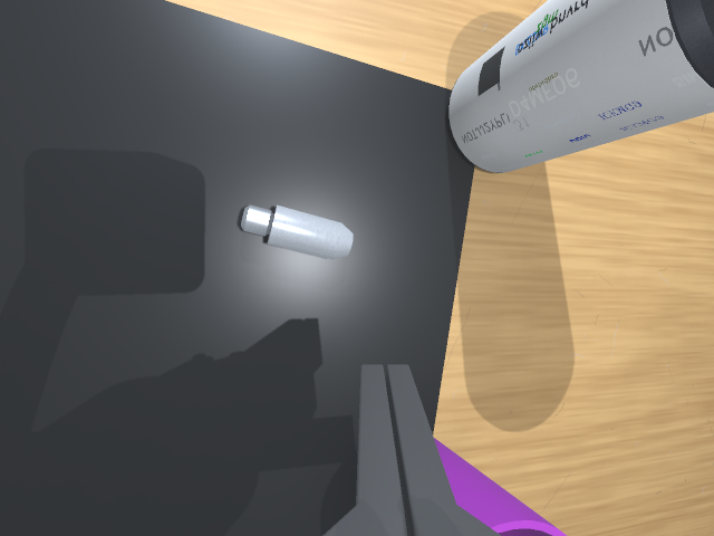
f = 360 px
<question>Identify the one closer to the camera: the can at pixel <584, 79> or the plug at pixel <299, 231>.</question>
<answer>Closer: the can</answer>
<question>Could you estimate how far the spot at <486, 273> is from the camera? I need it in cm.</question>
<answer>Depth: 22.4 cm.</answer>
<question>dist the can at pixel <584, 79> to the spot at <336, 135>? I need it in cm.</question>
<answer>I get 11.3 cm.</answer>
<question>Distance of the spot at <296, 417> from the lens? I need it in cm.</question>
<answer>Looks like 19.6 cm.</answer>
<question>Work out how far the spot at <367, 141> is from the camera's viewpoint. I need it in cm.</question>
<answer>Approximately 19.8 cm.</answer>
